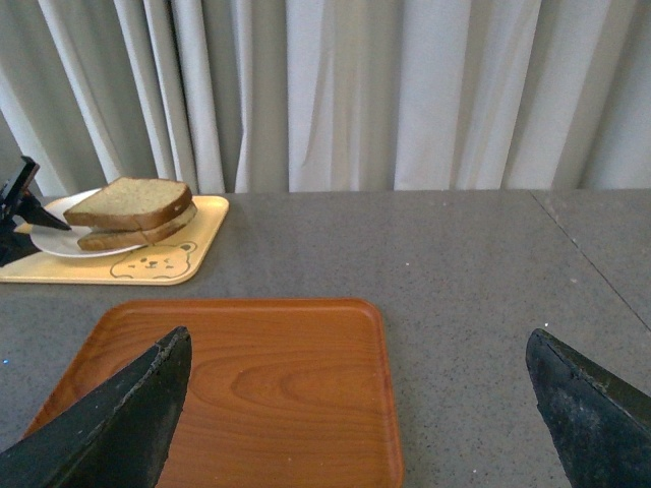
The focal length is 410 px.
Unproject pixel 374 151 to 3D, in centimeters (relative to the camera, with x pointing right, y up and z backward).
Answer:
(8.3, 16.4, -68.5)

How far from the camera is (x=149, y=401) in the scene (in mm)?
79

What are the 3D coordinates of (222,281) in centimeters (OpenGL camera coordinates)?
(-13.1, -4.1, -51.4)

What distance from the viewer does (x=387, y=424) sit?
342 millimetres

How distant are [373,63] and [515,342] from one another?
0.43m

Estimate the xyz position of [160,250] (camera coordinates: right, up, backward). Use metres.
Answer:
(-0.234, -0.003, -0.571)

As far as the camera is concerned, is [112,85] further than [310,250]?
Yes

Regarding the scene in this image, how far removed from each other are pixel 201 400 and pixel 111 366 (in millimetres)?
109

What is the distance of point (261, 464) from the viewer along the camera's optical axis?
1.037 feet

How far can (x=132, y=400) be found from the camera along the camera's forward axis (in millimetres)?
73

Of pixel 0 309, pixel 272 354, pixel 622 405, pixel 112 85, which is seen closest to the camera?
pixel 622 405

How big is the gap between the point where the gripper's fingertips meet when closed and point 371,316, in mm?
352

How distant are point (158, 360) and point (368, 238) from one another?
516 millimetres

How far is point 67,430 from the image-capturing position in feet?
0.21

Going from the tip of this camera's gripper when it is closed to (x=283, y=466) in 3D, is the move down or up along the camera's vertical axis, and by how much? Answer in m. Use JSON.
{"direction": "down", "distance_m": 0.147}

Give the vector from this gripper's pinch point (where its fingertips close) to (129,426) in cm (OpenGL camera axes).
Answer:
(-4.3, -1.0, 2.7)

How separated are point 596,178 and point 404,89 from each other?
1.283 ft

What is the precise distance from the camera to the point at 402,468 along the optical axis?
0.31 metres

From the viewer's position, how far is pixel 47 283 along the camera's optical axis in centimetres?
52.2

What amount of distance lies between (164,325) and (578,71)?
0.65 meters

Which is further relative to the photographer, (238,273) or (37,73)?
(37,73)

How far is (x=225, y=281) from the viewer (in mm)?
514

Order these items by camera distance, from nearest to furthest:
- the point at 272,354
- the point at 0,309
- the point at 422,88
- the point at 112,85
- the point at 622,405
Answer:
the point at 622,405, the point at 272,354, the point at 0,309, the point at 422,88, the point at 112,85

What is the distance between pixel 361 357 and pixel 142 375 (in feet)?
1.12

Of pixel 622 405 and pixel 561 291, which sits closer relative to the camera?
pixel 622 405

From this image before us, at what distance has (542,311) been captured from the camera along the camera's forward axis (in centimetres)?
45.7

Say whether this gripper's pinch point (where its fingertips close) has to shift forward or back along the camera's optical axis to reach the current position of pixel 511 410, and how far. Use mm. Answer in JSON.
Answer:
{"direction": "forward", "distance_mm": 255}
